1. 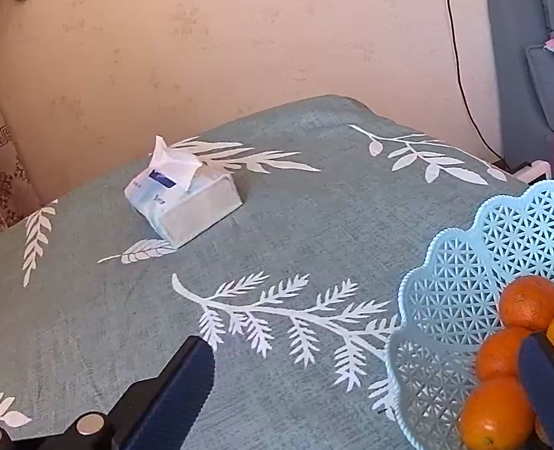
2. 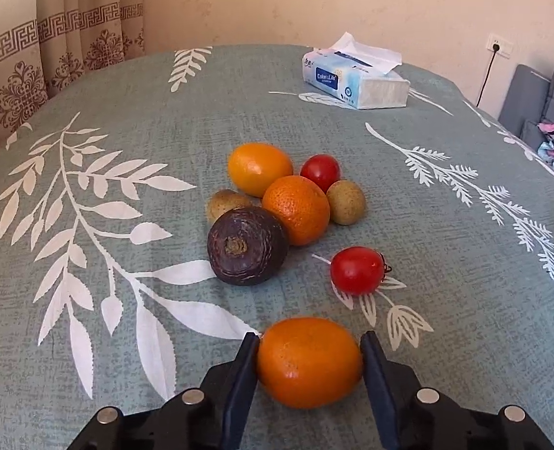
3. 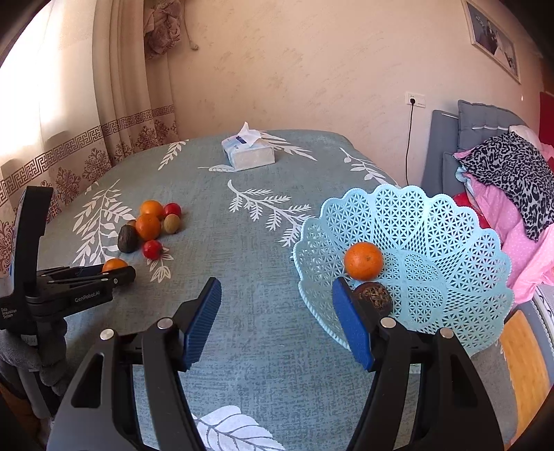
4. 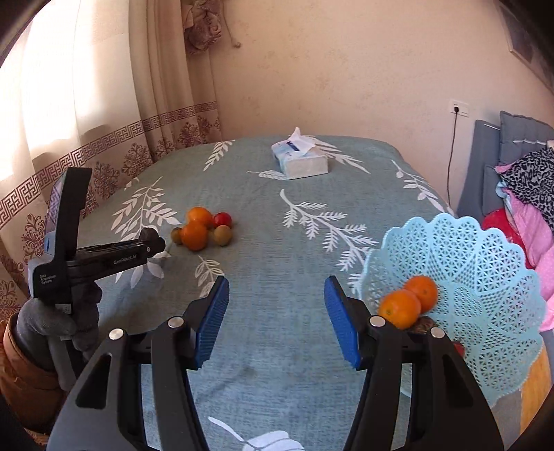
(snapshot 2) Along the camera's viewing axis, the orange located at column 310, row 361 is 94 millimeters out.
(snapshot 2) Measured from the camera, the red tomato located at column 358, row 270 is 141 millimeters away.
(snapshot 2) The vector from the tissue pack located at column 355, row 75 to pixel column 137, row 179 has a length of 259 millimeters.
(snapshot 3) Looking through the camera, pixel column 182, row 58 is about 869 millimeters away.
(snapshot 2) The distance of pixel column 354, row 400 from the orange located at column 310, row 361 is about 38 millimeters.
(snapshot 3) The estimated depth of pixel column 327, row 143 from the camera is 544 millimeters.
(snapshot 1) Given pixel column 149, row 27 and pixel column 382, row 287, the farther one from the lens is pixel column 149, row 27.
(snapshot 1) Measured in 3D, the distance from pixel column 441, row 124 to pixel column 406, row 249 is 1302 millimeters.
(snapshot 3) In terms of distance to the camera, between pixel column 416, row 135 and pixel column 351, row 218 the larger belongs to pixel column 416, row 135.
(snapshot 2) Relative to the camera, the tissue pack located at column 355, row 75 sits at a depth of 311 millimeters.
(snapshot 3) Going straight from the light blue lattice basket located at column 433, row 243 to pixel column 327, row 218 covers 137 millimeters.
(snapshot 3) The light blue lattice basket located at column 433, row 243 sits 201 millimeters from the camera.
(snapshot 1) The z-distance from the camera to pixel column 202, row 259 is 380 millimeters.
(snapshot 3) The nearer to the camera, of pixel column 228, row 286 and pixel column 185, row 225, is pixel column 228, row 286.
